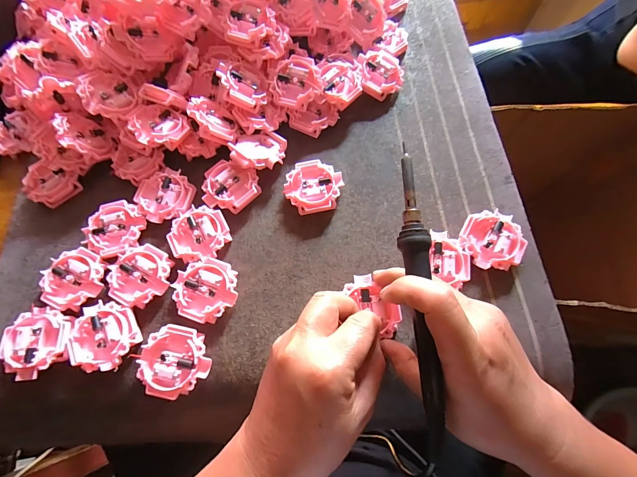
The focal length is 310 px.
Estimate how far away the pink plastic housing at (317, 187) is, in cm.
29.8
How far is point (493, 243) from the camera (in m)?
0.266
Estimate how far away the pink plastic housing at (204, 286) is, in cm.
26.6
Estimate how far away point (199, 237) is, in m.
0.276
